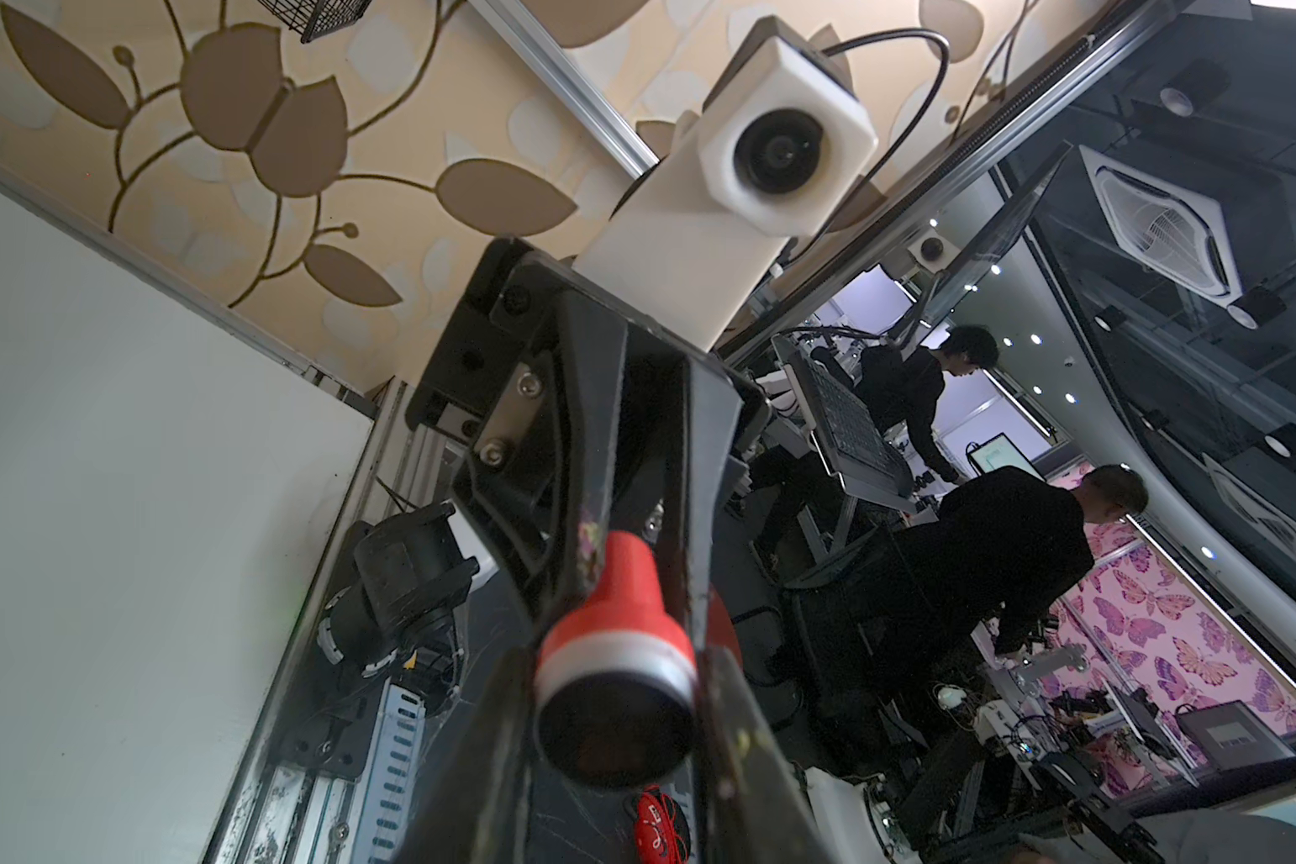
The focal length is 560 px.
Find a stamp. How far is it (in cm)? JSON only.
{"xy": [620, 597], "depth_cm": 9.1}
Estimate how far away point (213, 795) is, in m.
0.36
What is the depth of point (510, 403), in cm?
16.3
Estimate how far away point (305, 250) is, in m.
0.63
